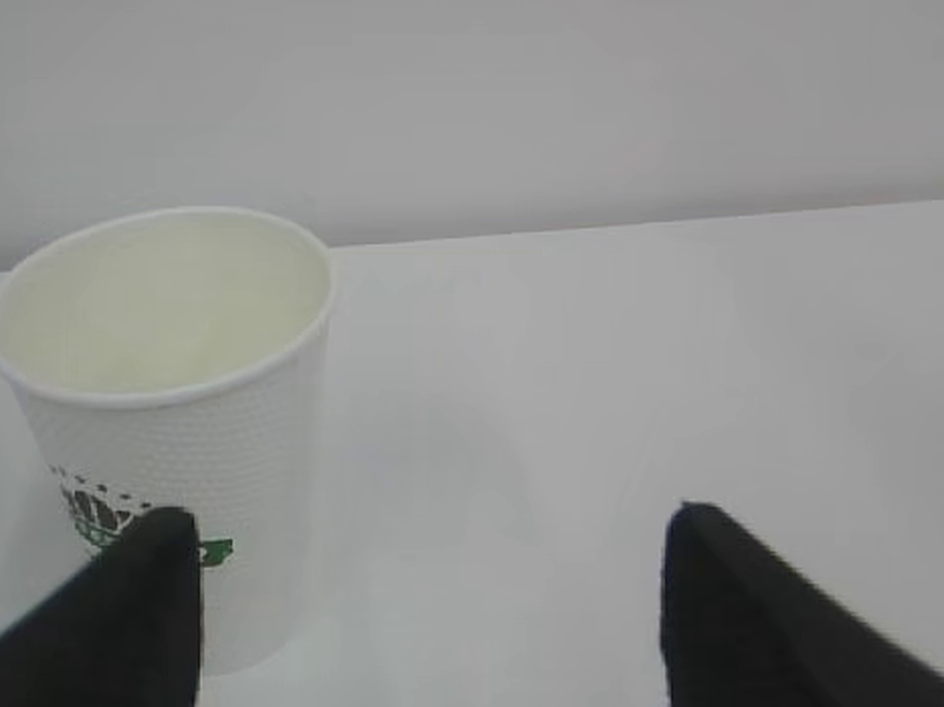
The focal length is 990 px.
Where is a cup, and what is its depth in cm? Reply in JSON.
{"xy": [156, 340], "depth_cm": 29.7}
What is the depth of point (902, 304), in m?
0.46
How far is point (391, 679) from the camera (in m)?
0.29
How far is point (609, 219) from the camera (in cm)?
54.5
